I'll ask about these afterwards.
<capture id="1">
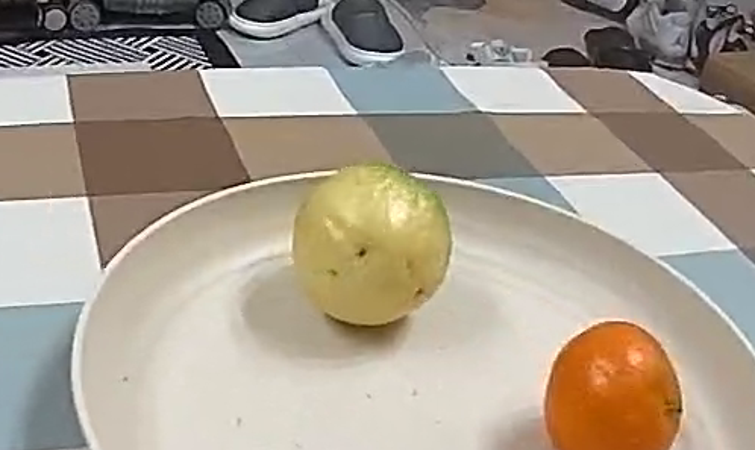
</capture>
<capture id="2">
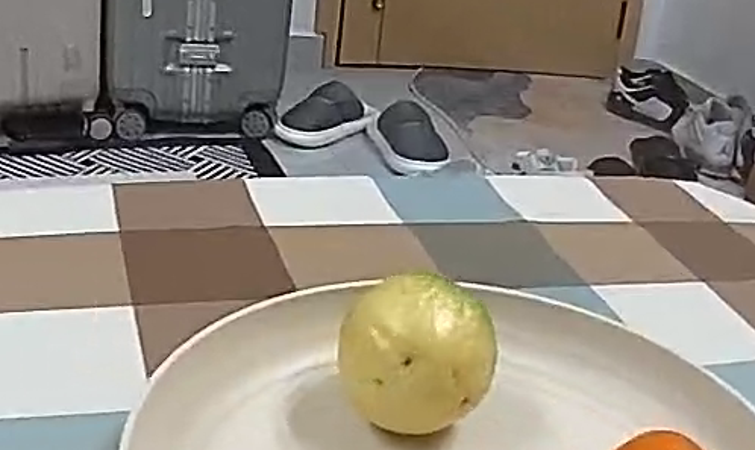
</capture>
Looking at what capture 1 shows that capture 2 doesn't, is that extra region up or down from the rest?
down
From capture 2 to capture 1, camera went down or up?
down
